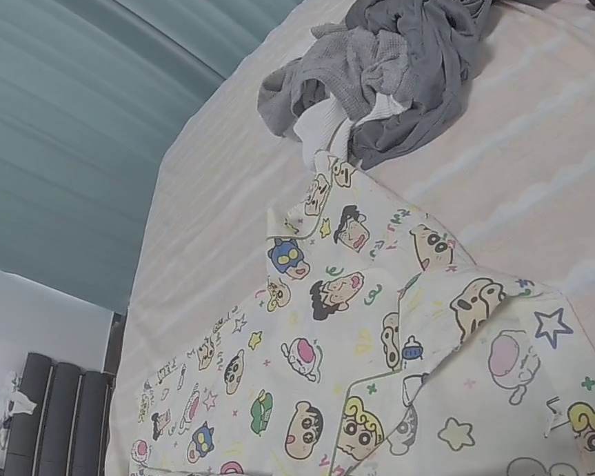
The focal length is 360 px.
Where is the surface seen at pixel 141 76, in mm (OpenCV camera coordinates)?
(-629, -683, 1394)

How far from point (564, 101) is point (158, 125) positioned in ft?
5.21

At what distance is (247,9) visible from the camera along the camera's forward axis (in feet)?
4.25

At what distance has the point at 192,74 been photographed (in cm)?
143.3

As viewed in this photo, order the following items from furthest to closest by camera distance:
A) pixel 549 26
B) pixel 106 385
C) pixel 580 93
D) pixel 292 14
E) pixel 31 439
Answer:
1. pixel 106 385
2. pixel 31 439
3. pixel 292 14
4. pixel 549 26
5. pixel 580 93

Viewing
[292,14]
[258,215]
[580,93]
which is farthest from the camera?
[292,14]

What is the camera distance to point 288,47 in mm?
893

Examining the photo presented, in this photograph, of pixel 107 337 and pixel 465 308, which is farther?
pixel 107 337

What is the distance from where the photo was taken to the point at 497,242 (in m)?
0.25

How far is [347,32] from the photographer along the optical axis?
1.395 ft

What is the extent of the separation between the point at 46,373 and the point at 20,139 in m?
1.27

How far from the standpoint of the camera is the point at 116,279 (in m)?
2.16

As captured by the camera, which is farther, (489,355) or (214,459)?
(214,459)

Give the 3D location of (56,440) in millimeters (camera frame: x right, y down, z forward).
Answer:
(-1322, 1010, 1494)

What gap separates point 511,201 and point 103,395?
90.14 inches

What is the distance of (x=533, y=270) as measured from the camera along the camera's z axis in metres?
0.22

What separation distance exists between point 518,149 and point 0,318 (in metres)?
2.44

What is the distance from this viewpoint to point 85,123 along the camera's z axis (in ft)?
4.85

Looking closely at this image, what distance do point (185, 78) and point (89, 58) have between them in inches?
15.62

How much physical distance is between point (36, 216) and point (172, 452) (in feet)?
6.08

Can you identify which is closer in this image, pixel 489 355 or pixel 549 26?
pixel 489 355

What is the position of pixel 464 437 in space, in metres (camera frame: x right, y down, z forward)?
(0.109, 0.124, 0.191)

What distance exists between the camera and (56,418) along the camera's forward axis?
1577mm
